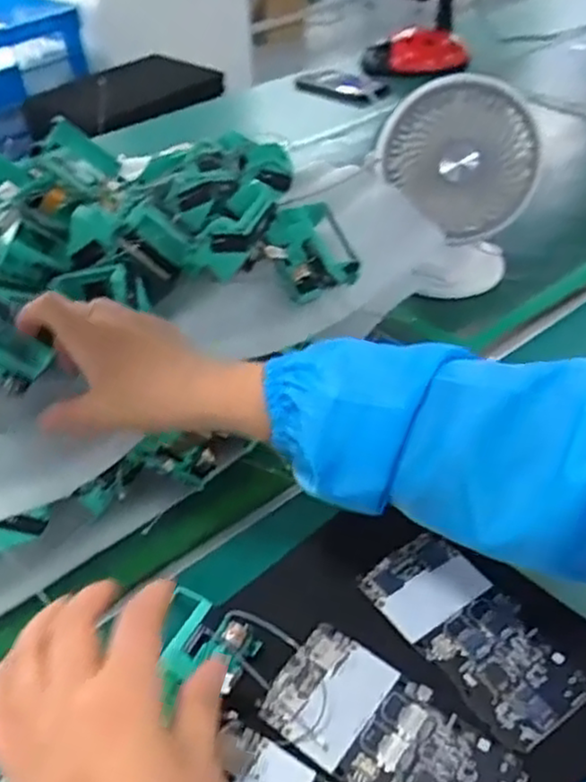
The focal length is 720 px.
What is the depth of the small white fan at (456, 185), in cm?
69.8
